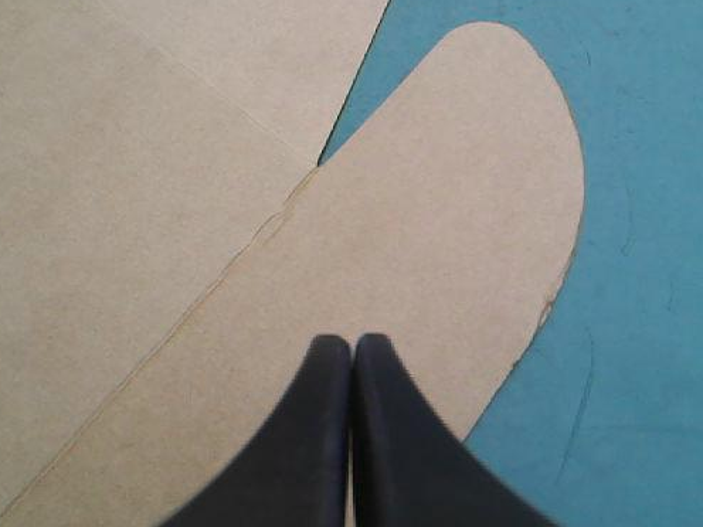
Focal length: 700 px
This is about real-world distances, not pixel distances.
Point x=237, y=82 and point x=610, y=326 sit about 0.17 meters from each other.
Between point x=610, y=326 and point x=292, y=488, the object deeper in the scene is point x=610, y=326.
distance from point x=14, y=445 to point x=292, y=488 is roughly 0.19 meters
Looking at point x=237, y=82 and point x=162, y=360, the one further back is point x=237, y=82.
